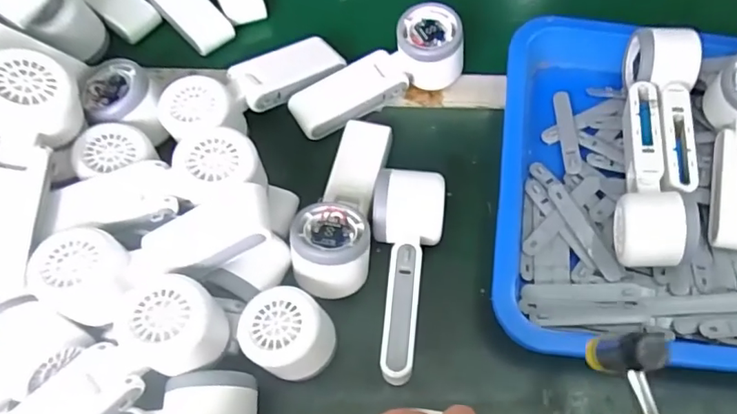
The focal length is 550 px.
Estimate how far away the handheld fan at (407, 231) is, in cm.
42.0
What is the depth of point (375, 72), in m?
0.462
